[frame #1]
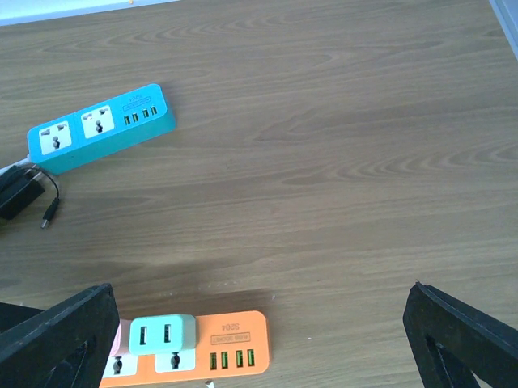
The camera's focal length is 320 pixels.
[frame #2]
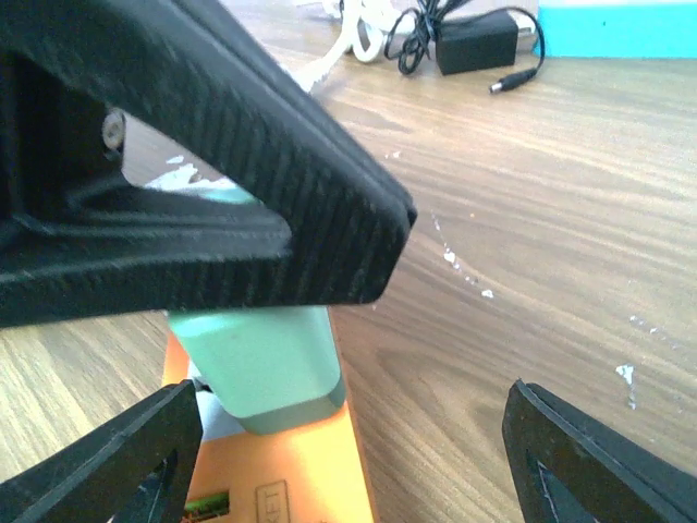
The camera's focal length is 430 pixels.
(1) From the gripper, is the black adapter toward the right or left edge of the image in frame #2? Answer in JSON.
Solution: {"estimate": "right"}
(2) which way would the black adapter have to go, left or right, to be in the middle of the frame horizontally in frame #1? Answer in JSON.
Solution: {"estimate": "right"}
